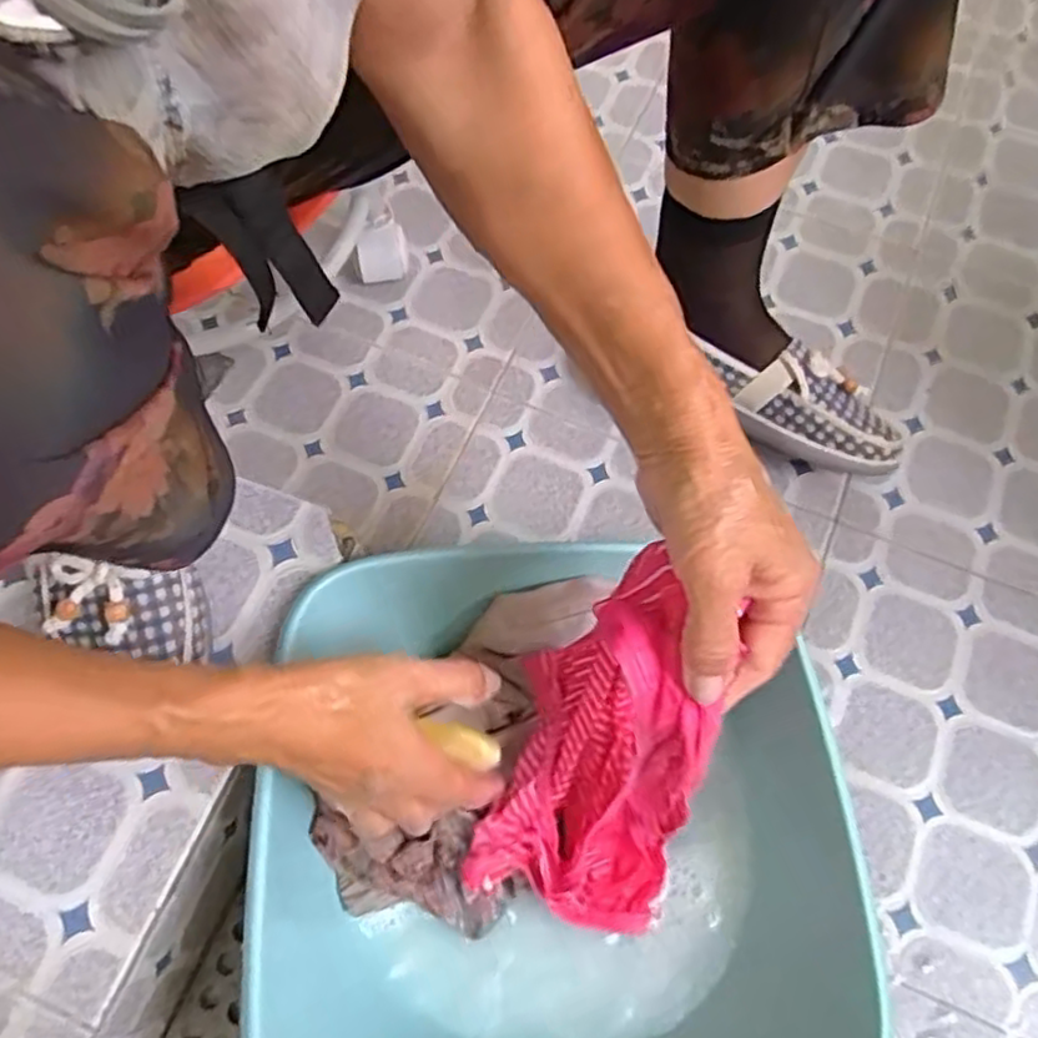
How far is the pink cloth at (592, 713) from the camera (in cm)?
45.3
